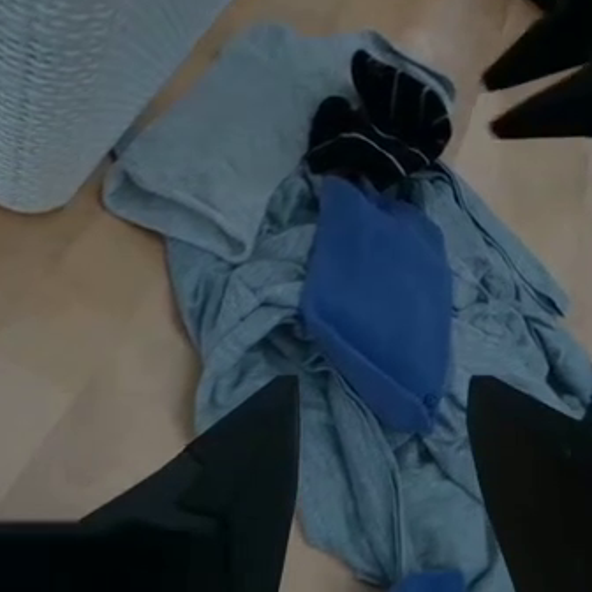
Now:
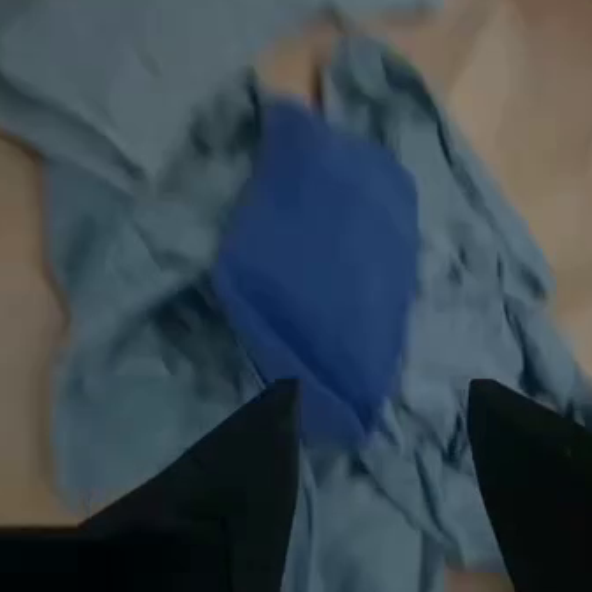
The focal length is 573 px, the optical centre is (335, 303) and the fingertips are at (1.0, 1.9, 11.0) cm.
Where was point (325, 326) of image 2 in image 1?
[389, 342]
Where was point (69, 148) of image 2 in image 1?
[185, 232]
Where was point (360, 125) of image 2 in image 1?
[390, 193]
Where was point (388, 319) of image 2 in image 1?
[435, 333]
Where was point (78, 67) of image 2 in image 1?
[187, 173]
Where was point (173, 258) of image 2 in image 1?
[271, 300]
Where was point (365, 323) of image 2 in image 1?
[418, 337]
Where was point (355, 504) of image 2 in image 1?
[427, 482]
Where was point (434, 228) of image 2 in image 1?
[460, 262]
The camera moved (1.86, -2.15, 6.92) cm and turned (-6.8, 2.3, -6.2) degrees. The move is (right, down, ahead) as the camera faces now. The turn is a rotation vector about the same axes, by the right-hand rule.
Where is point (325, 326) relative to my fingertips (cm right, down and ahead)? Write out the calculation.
Match in image 1: (389, 342)
Lens distortion: small
Corrected for the turn = (389, 342) rotated by (6.8, -2.3, 6.2) degrees = (365, 278)
Parallax in y = 278 − 326 = -48 px
Pixels from centre = 278 − 303 = -25 px
Depth = (focal length × move down − pixels from centre × move ahead) ÷ parallax = (573 × (-2.15) − (-25) × 6.92) ÷ (-48) = (-1231.95 − (-173)) ÷ (-48) = -1058.95 ÷ (-48) = 22.1 cm
Right of the camera = (x − centre x) × depth ÷ focal length = (325 − 335) × 22.1 ÷ 573 = -0.4 cm
Down from the camera = (y − centre y) × depth ÷ focal length = (326 − 303) × 22.1 ÷ 573 = 0.9 cm
Offset = (right, down, depth) − fingertips = (-0.4, 0.9, 22.1) − (1.0, 1.9, 11.0) = (-1.4, -1.0, 11.1) cm
Between the fingers? no
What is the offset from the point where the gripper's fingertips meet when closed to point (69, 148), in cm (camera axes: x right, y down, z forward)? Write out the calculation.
Match in image 1: (185, 232)
Lens distortion: small
Corrected for the turn = (185, 232) rotated by (6.8, -2.3, 6.2) degrees = (169, 143)
Parallax in x = 169 − 69 = 100 px
Pixels from centre = 169 − 335 = -166 px
Depth = (focal length × move right − pixels from centre × move ahead) ÷ parallax = (573 × 1.86 − (-166) × 6.92) ÷ 100 = (1065.78 − (-1148.72)) ÷ 100 = 2214.5 ÷ 100 = 22.1 cm
Right of the camera = (x − centre x) × depth ÷ focal length = (69 − 335) × 22.1 ÷ 573 = -10.3 cm
Down from the camera = (y − centre y) × depth ÷ focal length = (148 − 303) × 22.1 ÷ 573 = -6.0 cm
Offset = (right, down, depth) − fingertips = (-10.3, -6.0, 22.1) − (1.0, 1.9, 11.0) = (-11.3, -7.9, 11.1) cm
Between the fingers? no
